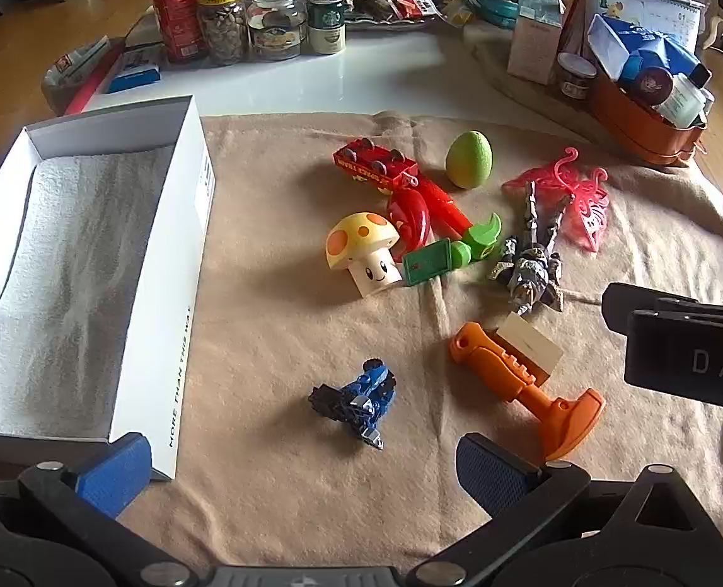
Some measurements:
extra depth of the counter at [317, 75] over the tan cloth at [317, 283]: 20 cm
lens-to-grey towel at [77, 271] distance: 38 cm
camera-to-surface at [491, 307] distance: 42 cm
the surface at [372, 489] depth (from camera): 33 cm
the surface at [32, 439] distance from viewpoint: 22 cm
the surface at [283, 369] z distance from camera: 38 cm
